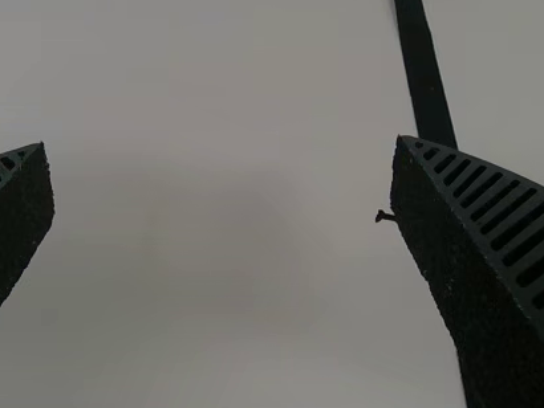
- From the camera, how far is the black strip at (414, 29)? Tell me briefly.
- 40.1 cm.
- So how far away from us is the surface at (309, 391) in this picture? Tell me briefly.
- The surface at (309, 391) sits about 25.9 cm away.
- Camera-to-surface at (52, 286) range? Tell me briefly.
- Estimated at 28.4 cm.
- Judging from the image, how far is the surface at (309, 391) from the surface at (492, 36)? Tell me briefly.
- They're about 30.2 cm apart.
